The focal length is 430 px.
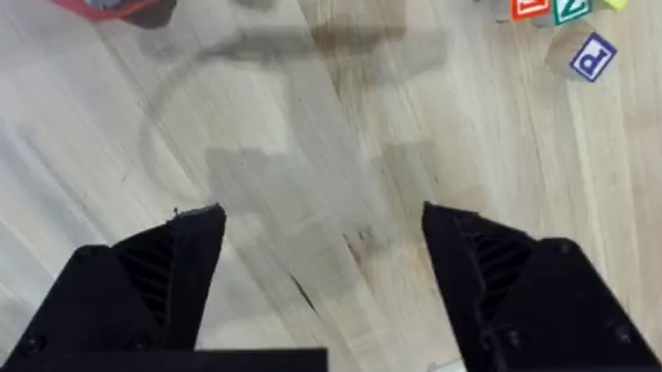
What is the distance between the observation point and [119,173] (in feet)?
1.105

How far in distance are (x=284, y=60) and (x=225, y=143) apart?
0.261 ft

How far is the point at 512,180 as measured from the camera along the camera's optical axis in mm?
401

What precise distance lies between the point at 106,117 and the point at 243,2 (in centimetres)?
13.2

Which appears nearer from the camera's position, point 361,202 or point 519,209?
point 361,202

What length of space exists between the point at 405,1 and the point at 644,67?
0.226m

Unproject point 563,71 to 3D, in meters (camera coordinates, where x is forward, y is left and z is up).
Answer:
(0.357, -0.189, 0.093)

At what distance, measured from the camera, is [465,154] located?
0.382m

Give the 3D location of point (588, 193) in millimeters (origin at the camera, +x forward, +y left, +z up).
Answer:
(421, -248, -7)

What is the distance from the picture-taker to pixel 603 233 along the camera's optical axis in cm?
44.4

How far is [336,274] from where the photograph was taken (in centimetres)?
40.9

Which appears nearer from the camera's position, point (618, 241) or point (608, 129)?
point (608, 129)

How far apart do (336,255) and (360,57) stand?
178 millimetres

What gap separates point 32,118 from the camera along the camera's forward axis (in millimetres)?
311

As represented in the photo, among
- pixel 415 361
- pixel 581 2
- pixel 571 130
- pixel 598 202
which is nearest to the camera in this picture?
pixel 581 2

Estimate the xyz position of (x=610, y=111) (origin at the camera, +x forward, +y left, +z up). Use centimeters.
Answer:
(39.0, -24.9, 6.6)

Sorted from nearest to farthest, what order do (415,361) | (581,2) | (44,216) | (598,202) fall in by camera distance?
1. (581,2)
2. (44,216)
3. (598,202)
4. (415,361)

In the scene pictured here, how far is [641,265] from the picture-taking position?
47.1cm

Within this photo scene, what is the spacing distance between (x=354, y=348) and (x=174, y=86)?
31.0 centimetres

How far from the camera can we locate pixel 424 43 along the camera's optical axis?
33.9 cm

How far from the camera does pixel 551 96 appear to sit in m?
0.375

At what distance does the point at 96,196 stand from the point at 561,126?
0.399 meters
